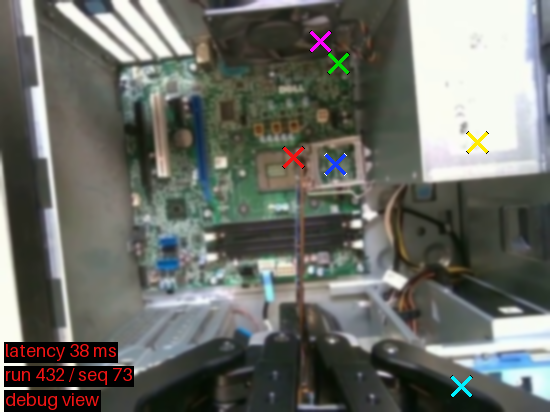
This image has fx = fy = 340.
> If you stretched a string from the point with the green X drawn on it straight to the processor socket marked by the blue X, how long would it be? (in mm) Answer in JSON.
{"estimate_mm": 104}
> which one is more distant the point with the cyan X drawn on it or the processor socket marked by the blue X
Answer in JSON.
{"estimate": "processor socket marked by the blue X"}
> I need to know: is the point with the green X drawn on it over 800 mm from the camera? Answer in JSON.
{"estimate": false}
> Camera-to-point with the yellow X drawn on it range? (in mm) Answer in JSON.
{"estimate_mm": 213}
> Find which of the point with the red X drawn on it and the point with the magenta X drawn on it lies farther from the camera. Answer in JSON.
{"estimate": "point with the red X drawn on it"}
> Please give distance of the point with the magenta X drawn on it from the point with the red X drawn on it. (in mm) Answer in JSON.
{"estimate_mm": 118}
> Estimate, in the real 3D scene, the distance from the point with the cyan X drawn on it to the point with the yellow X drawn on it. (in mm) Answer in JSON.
{"estimate_mm": 174}
